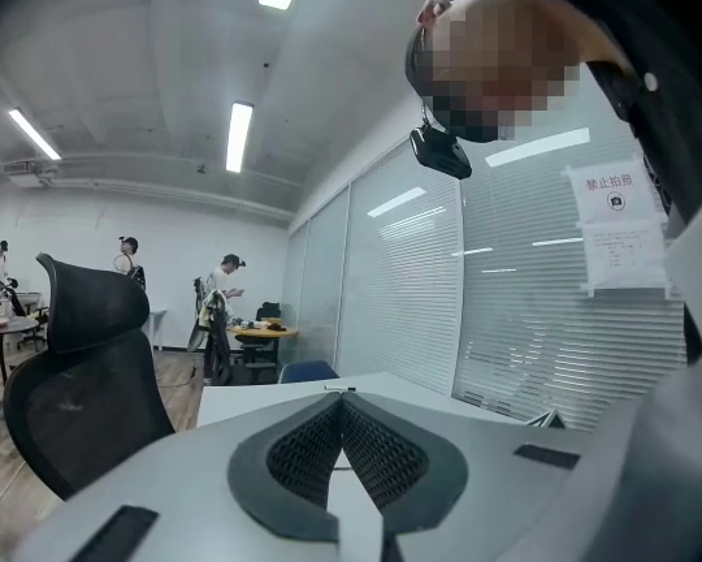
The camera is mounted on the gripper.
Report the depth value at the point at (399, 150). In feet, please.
4.5 feet.
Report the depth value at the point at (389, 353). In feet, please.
3.9 feet.
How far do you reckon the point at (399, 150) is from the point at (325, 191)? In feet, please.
4.2 feet.
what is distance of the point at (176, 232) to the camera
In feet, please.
9.2 feet.
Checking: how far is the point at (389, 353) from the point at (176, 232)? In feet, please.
13.2 feet.
